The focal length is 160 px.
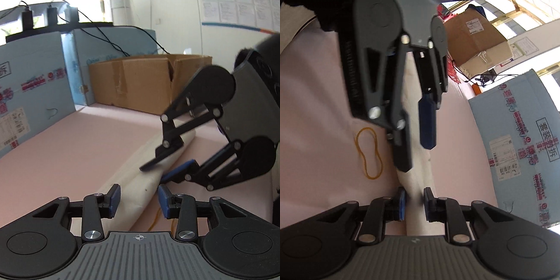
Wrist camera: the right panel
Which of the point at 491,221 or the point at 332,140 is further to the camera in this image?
the point at 332,140

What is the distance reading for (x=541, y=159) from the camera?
1.194 ft

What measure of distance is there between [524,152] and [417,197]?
406 mm

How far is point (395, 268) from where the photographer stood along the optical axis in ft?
0.118

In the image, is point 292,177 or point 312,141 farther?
point 312,141

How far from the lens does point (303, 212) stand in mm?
84

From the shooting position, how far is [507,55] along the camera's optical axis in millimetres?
612

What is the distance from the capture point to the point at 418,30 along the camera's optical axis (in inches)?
3.87

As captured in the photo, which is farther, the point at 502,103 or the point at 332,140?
the point at 502,103

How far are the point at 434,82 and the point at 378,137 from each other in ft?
0.271

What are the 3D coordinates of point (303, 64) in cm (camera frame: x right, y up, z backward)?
(-12.2, 8.4, -12.6)

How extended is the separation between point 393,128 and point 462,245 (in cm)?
8.2

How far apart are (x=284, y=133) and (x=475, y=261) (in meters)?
0.145

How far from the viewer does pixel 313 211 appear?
9.0cm

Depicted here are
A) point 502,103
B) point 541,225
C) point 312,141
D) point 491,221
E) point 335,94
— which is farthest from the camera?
point 502,103

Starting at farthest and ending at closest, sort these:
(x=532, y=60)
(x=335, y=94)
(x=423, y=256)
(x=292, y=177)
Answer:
(x=532, y=60) > (x=335, y=94) > (x=292, y=177) > (x=423, y=256)

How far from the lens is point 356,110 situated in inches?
3.31

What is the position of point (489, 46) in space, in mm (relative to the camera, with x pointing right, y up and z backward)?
(308, 422, -585)

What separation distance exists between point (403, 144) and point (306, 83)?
11.6 cm

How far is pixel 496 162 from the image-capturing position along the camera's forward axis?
1.487 feet

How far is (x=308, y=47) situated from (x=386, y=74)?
5.47 inches

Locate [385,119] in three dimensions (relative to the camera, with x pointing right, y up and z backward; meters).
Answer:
(-0.022, 0.013, -0.098)

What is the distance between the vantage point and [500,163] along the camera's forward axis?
0.443 meters
